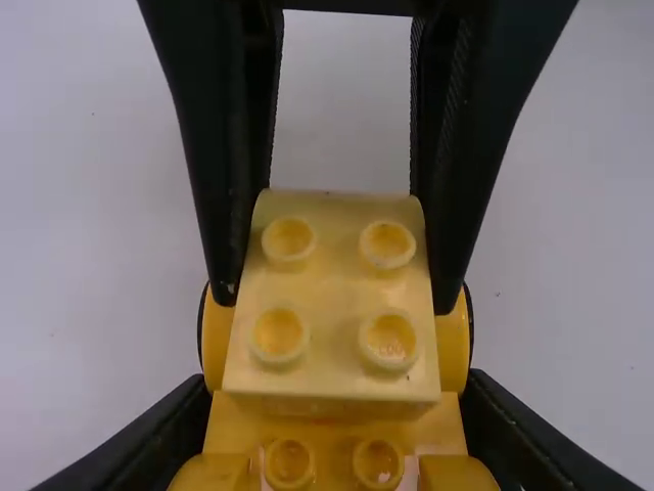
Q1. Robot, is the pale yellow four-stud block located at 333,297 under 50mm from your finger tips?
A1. yep

